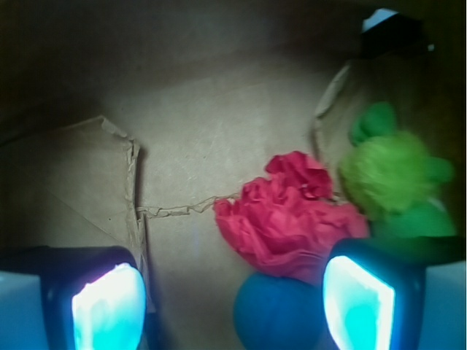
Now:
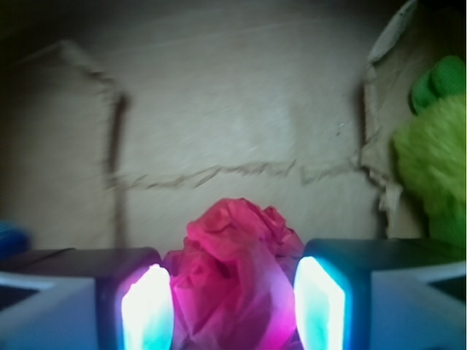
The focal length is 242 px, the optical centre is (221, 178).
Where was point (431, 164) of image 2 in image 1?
[364, 187]
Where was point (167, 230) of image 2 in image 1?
[182, 246]
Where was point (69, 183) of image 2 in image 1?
[105, 217]
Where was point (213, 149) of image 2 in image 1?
[211, 183]
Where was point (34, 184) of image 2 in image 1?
[77, 220]
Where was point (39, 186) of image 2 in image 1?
[81, 221]
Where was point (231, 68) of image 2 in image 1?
[219, 122]
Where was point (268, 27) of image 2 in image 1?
[244, 89]
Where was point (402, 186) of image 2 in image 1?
[350, 200]
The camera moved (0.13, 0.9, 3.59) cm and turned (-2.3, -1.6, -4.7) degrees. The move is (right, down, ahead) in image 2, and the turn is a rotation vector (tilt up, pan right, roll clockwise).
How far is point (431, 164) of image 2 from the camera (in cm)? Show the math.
In image 1: (364, 187)
Lens distortion: too large to triangulate
Estimated depth ≈ 7.0 cm
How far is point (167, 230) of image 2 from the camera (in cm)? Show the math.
In image 1: (182, 246)
Lens distortion: small
Corrected for the turn = (182, 246) rotated by (2.3, 1.6, 4.7) degrees = (184, 232)
Parallax in x = 184 − 167 = 17 px
Pixels from centre = 184 − 221 = -37 px
Depth = (focal length × move right − pixels from centre × move ahead) ÷ parallax = (242 × 0.13 − (-37) × 3.59) ÷ 17 = (31.46 − (-132.83)) ÷ 17 = 164.29 ÷ 17 = 9.7 cm
